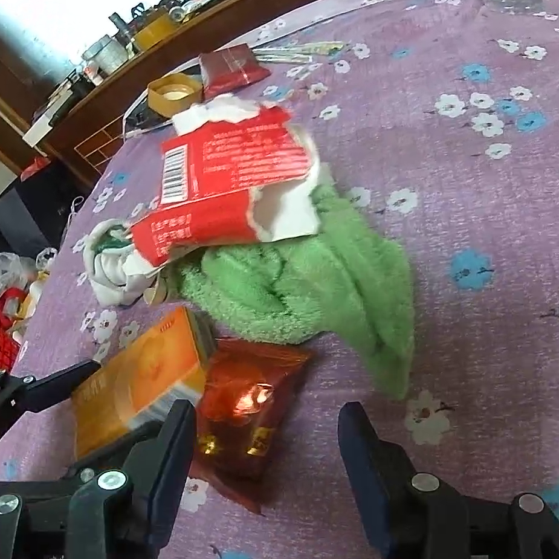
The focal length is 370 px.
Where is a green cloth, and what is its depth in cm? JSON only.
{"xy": [344, 281], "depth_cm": 12.2}
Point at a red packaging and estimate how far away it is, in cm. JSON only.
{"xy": [233, 68], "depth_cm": 40.7}
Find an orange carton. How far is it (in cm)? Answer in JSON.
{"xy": [136, 387], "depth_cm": 17.6}
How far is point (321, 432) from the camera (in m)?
0.147
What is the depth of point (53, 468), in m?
0.225
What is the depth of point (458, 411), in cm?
12.2
